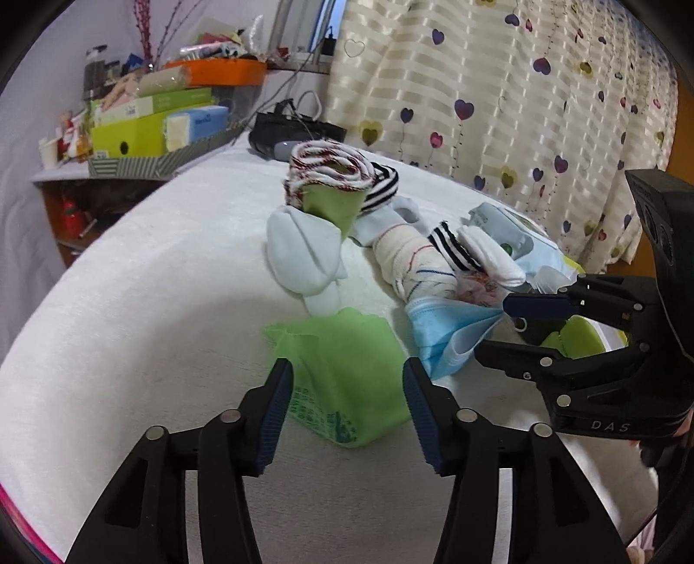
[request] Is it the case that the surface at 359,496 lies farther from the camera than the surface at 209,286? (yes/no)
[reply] no
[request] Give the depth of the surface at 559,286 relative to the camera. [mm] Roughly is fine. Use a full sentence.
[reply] The estimated depth of the surface at 559,286 from the camera is 196 millimeters.
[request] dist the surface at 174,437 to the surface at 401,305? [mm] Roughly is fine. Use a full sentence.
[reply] In the real scene, the surface at 174,437 and the surface at 401,305 are separated by 180 millimeters, point to point.
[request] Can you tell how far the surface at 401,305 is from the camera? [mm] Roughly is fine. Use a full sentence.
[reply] In camera coordinates, the surface at 401,305 has a depth of 211 millimeters.
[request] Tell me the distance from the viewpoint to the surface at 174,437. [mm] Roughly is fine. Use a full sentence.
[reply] The surface at 174,437 appears at a camera distance of 66 millimeters.
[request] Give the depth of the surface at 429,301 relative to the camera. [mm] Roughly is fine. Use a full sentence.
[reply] Measured from the camera, the surface at 429,301 is 174 millimeters away.
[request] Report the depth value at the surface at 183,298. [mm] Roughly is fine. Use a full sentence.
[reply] The surface at 183,298 lies at roughly 163 millimeters from the camera.
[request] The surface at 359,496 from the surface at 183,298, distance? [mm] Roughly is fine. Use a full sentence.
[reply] The actual distance between the surface at 359,496 and the surface at 183,298 is close to 166 millimeters.
